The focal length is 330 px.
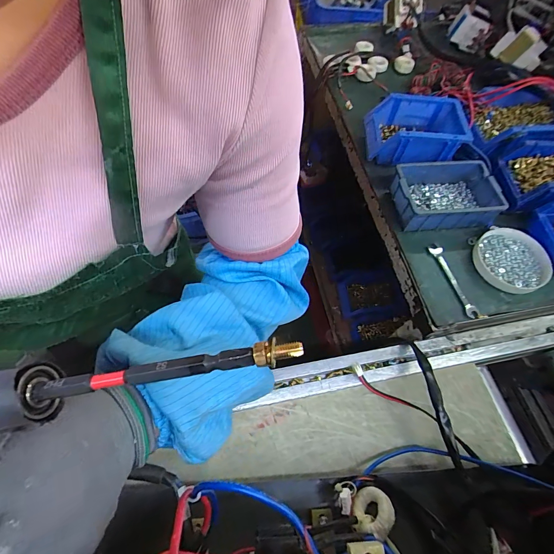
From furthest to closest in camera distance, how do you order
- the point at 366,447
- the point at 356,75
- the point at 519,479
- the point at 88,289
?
1. the point at 356,75
2. the point at 366,447
3. the point at 519,479
4. the point at 88,289

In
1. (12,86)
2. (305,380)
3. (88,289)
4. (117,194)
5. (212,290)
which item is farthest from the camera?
(305,380)

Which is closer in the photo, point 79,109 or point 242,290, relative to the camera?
point 79,109

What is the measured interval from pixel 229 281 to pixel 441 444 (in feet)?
1.06

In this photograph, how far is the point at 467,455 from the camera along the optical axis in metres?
0.37

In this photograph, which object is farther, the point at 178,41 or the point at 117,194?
the point at 117,194

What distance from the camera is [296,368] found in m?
0.44

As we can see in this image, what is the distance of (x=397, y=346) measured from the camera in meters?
0.46

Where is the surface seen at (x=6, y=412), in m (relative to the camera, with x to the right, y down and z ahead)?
(-0.092, 0.046, 0.112)

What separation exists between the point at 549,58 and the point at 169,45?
2.992 ft

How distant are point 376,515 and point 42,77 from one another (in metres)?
0.42

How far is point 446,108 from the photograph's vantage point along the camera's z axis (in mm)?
576

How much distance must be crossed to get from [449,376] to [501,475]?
0.431ft

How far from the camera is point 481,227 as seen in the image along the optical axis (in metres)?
0.53

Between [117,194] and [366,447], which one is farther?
[366,447]

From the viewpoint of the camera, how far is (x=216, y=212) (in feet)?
0.86

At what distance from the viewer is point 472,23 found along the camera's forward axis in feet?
2.31

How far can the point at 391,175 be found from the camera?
541 mm

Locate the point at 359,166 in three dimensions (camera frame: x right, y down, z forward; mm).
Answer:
(149, -199, 594)

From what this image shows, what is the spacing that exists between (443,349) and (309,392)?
0.20 metres

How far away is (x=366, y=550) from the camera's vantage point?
0.667 ft

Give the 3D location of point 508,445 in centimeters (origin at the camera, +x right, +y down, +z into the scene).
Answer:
(28.8, 21.0, 41.2)

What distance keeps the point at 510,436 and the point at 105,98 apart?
0.54 meters
